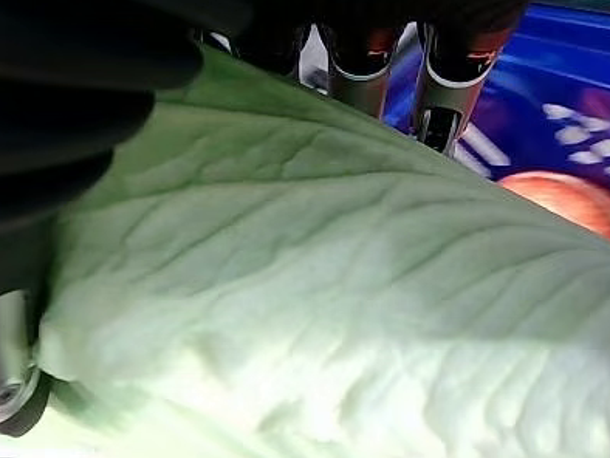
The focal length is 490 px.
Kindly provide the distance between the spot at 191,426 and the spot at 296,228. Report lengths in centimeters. about 3.8cm
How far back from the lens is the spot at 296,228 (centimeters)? about 8.3cm
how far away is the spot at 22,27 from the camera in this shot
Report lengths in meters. about 0.047m
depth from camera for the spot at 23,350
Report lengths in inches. about 3.0in
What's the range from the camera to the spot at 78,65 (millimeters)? about 52mm
